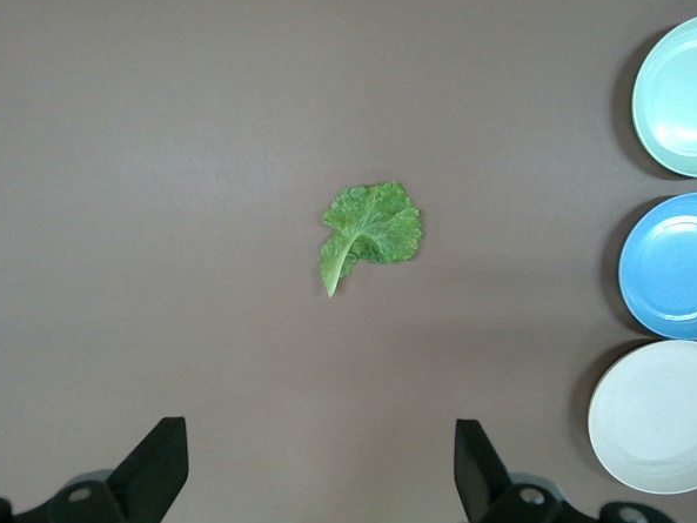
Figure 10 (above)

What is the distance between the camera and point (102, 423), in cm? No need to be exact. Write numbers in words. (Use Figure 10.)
sixty-seven centimetres
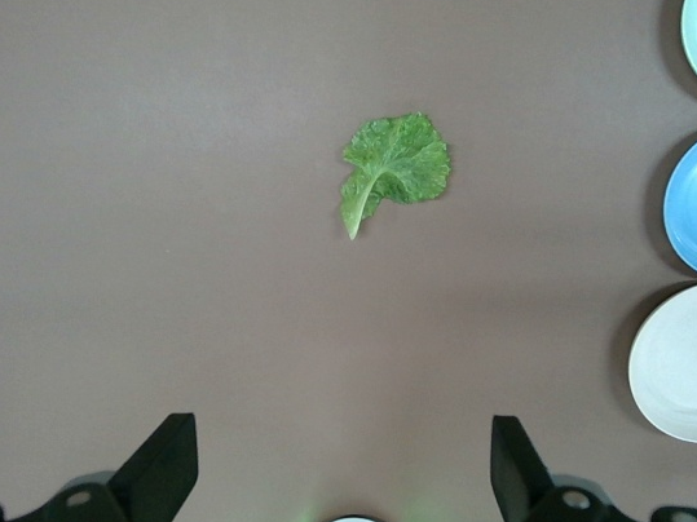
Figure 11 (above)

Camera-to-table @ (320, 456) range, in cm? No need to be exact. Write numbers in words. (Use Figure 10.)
sixty-six centimetres
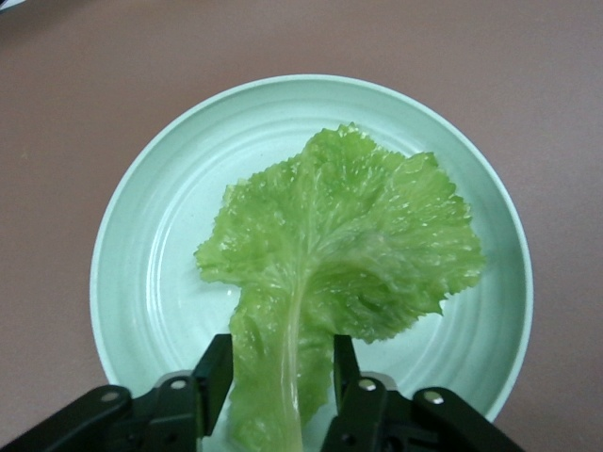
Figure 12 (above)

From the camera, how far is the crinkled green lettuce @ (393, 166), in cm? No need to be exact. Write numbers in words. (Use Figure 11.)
sixty-two centimetres
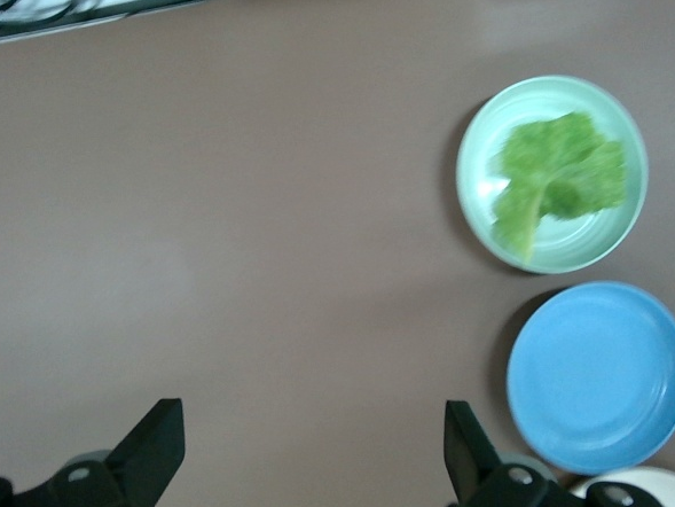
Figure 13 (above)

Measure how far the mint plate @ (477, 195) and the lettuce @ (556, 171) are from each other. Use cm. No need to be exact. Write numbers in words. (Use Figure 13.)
eight centimetres
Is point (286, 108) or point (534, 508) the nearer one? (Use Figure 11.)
point (534, 508)
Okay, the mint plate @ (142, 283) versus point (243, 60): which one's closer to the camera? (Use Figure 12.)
the mint plate @ (142, 283)
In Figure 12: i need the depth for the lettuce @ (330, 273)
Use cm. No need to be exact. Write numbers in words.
sixteen centimetres
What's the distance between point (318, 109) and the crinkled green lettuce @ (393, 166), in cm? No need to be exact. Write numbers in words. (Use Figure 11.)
twelve centimetres
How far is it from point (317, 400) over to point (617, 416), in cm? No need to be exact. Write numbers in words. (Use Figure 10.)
forty-three centimetres
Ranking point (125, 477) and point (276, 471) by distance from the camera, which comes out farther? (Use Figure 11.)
point (276, 471)
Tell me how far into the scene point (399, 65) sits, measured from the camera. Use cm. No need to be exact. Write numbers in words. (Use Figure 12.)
twenty-three centimetres
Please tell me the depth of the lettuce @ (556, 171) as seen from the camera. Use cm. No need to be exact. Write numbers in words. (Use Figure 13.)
forty-five centimetres
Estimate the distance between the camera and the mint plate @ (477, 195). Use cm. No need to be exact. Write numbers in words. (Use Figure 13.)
forty-five centimetres
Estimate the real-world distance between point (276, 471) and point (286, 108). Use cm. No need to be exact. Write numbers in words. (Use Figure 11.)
fifty-one centimetres
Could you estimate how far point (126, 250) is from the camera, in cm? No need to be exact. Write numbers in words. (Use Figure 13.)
forty-four centimetres
